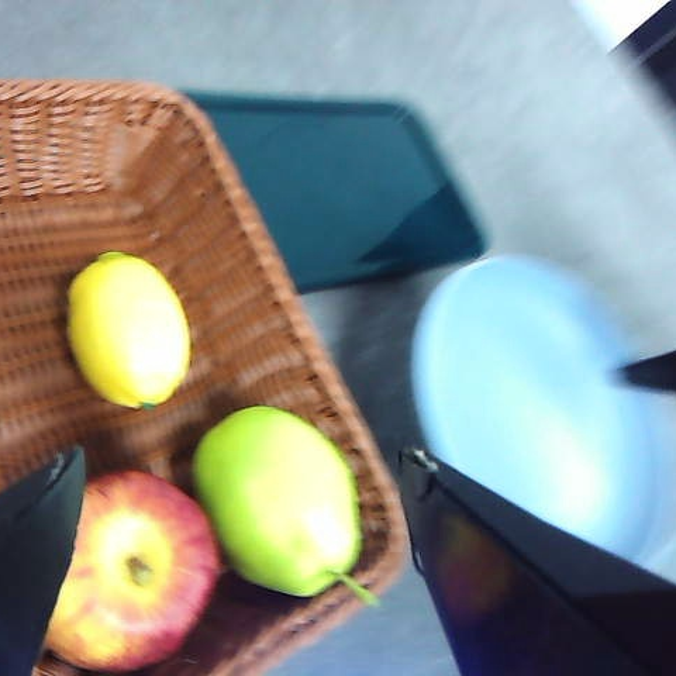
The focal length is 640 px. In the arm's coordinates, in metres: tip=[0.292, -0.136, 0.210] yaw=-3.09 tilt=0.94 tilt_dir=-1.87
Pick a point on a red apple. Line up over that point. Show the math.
Red apple: at (135, 571)
Where the gripper would land: (63, 592)
Offset right in the image ≈ 0.014 m
Offset up in the image ≈ -0.001 m
Image right, in the arm's axes = (cos(yaw), sin(yaw)) = (cos(-3.09), sin(-3.09)) = (-0.999, -0.052)
Image up, in the arm's axes = (-sin(yaw), cos(yaw)) = (0.052, -0.999)
Move = offset right · image right + offset up · image up = 0.014 · (-0.999, -0.052) + (-0.001) · (0.052, -0.999) = (-0.014, 0.000) m
Goal = tip + move = (0.292, -0.136) + (-0.014, 0.000) = (0.278, -0.136) m
Length of the move = √((-0.014)² + 0.000²) = 0.014 m
Lined up before the move (within 0.02 m)? 0.014 < 0.02, so yes
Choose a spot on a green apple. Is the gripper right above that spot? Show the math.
Green apple: at (279, 496)
Where the gripper would land: (63, 592)
Offset right in the image ≈ 0.072 m
Offset up in the image ≈ 0.032 m
Image right, in the arm's axes = (cos(yaw), sin(yaw)) = (cos(-3.09), sin(-3.09)) = (-0.999, -0.052)
Image up, in the arm's axes = (-sin(yaw), cos(yaw)) = (0.052, -0.999)
Move = offset right · image right + offset up · image up = 0.072 · (-0.999, -0.052) + 0.032 · (0.052, -0.999) = (-0.070, -0.036) m
Goal = tip + move = (0.292, -0.136) + (-0.070, -0.036) = (0.222, -0.172) m
Length of the move = √((-0.070)² + (-0.036)²) = 0.079 m
Lined up (within 0.02 m)? 0.079 ≥ 0.02, so no
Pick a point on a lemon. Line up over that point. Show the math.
Lemon: at (128, 331)
Where the gripper would land: (63, 592)
Offset right in the image ≈ 0.004 m
Offset up in the image ≈ 0.104 m
Image right, in the arm's axes = (cos(yaw), sin(yaw)) = (cos(-3.09), sin(-3.09)) = (-0.999, -0.052)
Image up, in the arm's axes = (-sin(yaw), cos(yaw)) = (0.052, -0.999)
Move = offset right · image right + offset up · image up = 0.004 · (-0.999, -0.052) + 0.104 · (0.052, -0.999) = (0.001, -0.104) m
Goal = tip + move = (0.292, -0.136) + (0.001, -0.104) = (0.293, -0.240) m
Length of the move = √(0.001² + (-0.104)²) = 0.104 m
Lined up before the move (within 0.02 m)? 0.104 ≥ 0.02, so no
